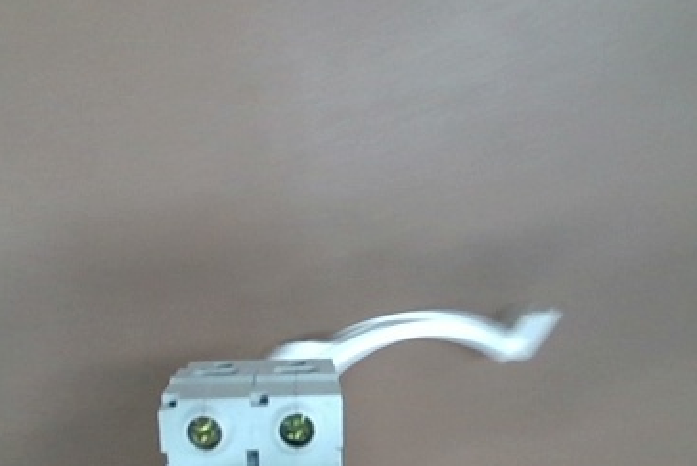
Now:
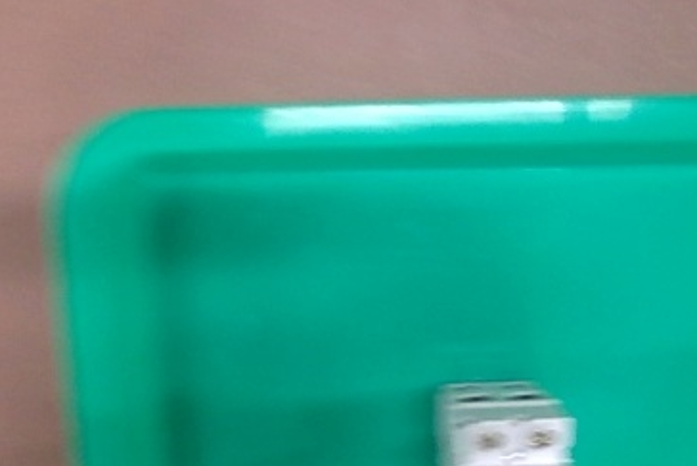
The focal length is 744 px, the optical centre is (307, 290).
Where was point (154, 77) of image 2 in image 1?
out of view
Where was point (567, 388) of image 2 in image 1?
out of view
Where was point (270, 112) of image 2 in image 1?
out of view
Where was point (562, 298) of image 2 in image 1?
out of view
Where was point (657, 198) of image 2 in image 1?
out of view
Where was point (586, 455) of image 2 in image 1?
out of view
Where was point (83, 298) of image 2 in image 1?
out of view
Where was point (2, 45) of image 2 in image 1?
out of view
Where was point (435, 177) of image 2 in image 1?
out of view
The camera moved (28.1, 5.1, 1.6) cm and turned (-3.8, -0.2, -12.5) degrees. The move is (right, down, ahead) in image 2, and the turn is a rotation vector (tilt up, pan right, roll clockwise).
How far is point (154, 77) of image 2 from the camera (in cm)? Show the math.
In image 1: out of view, so can't triangulate
Depth ≈ 26.4 cm
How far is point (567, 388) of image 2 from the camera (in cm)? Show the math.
In image 1: out of view, so can't triangulate
Depth ≈ 28.6 cm
